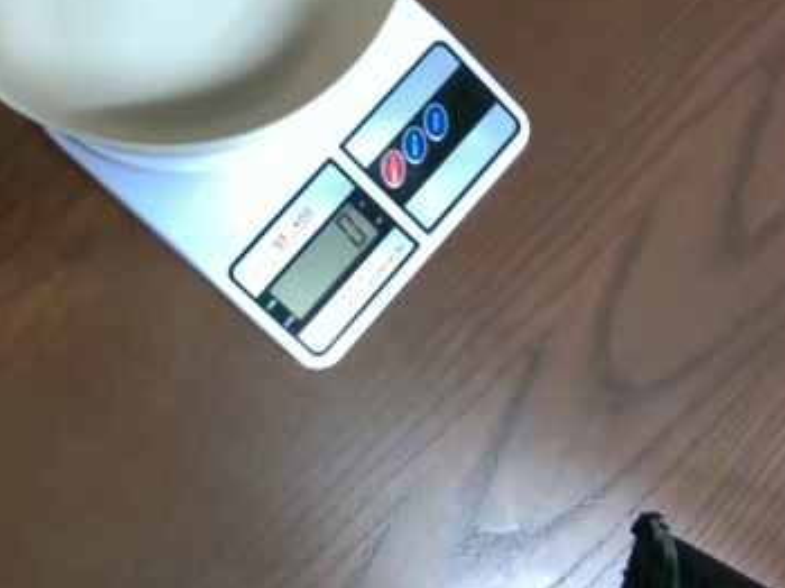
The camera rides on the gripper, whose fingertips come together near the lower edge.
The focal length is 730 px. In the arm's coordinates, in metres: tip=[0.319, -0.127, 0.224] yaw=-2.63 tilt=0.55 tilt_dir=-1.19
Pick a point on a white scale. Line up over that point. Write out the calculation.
White scale: at (310, 216)
Going straight down, the gripper lands at: (243, 438)
Offset right in the image ~ 0.027 m
Offset up in the image ~ 0.096 m
Image right, in the arm's axes = (cos(yaw), sin(yaw)) = (cos(-2.63), sin(-2.63)) = (-0.872, -0.490)
Image up, in the arm's axes = (-sin(yaw), cos(yaw)) = (0.490, -0.872)
Move = offset right * image right + offset up * image up = 0.027 * (-0.872, -0.490) + 0.096 * (0.490, -0.872) = (0.023, -0.097) m
New position = tip + move = (0.319, -0.127) + (0.023, -0.097) = (0.342, -0.224) m
Length of the move = sqrt(0.023**2 + (-0.097)**2) = 0.100 m
Lined up before moving (within 0.02 m)? 0.100 >= 0.02, so no
